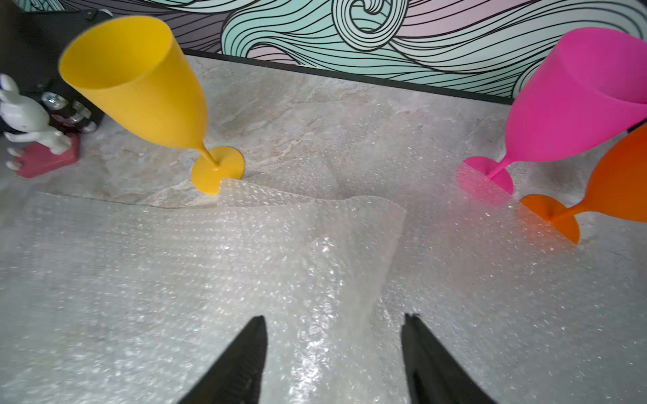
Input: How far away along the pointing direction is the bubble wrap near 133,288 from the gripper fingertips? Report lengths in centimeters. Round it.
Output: 12
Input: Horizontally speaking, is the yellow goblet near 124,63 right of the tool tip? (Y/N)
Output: N
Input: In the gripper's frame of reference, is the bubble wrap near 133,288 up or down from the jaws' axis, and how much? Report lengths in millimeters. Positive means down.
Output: 110
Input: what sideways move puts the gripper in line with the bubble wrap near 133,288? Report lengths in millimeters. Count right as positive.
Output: -223
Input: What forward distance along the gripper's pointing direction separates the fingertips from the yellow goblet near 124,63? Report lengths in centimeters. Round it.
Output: 17
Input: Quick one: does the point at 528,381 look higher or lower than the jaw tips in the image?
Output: lower
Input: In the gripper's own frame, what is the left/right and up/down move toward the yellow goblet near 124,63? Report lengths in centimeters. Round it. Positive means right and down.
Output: -18, -10
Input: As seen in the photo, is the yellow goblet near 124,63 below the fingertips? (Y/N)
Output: N
